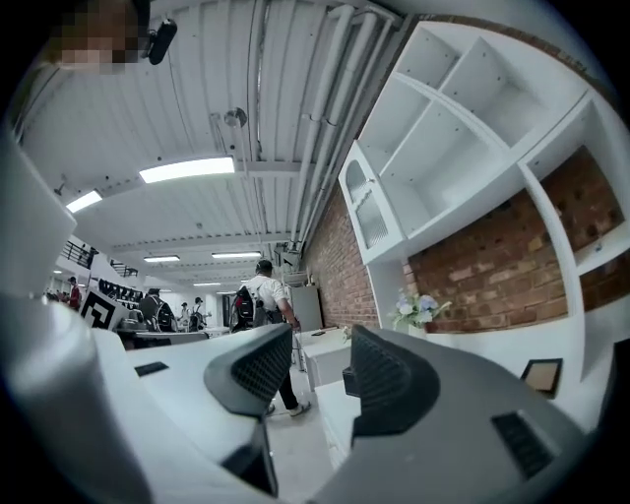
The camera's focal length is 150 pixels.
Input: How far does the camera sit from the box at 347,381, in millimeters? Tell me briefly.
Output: Relative to the camera, the box at 347,381 sits at a depth of 406 mm.
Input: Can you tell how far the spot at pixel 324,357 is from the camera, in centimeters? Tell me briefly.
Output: Relative to the camera, the spot at pixel 324,357 sits at a depth of 97.0 cm.
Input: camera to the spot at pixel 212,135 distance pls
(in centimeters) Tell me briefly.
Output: In camera coordinates, the spot at pixel 212,135 has a depth of 117.3 cm.
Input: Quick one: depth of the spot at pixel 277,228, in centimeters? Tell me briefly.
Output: Along the camera's viewing axis, the spot at pixel 277,228 is 322.9 cm out.
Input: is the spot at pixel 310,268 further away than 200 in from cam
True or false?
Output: False
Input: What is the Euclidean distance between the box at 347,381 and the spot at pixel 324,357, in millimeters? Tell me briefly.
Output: As the crow flies, the box at 347,381 to the spot at pixel 324,357 is 663 mm.
